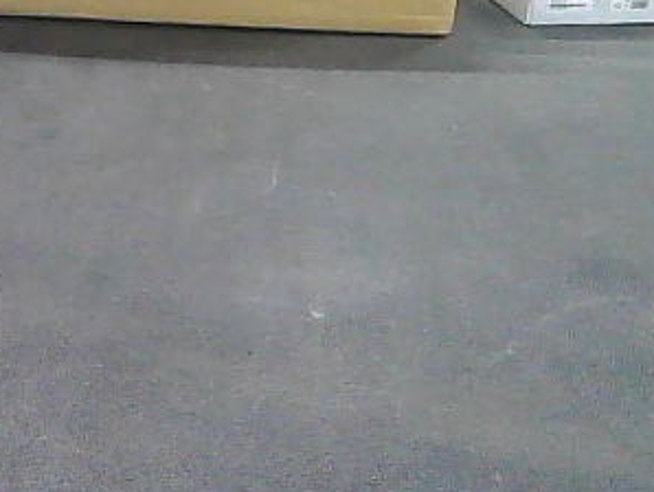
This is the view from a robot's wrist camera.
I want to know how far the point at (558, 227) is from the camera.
Around 625 millimeters.

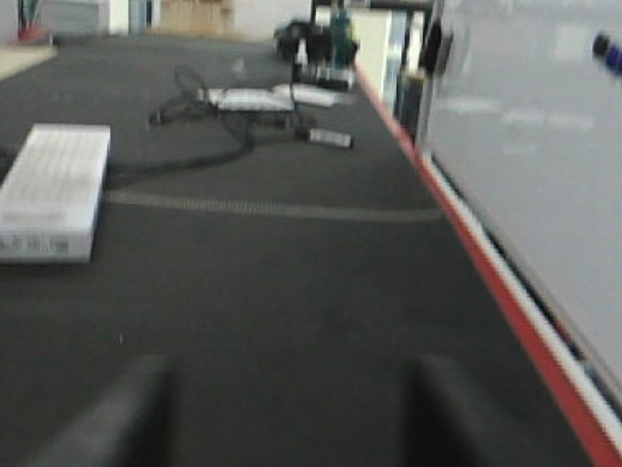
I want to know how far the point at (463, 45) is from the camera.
Around 1493 millimeters.

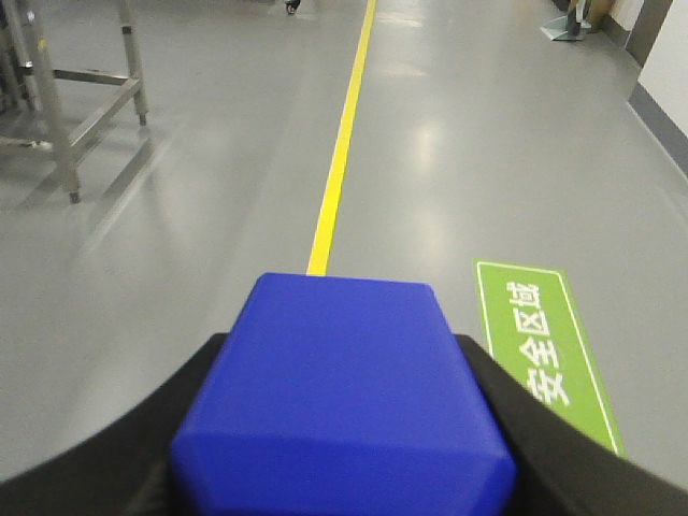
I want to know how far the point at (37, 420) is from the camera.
Around 1154 millimeters.

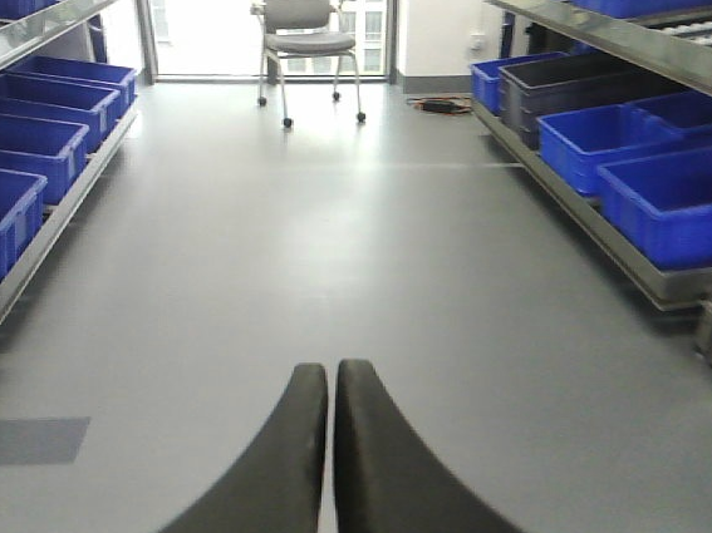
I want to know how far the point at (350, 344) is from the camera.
Around 1698 millimeters.

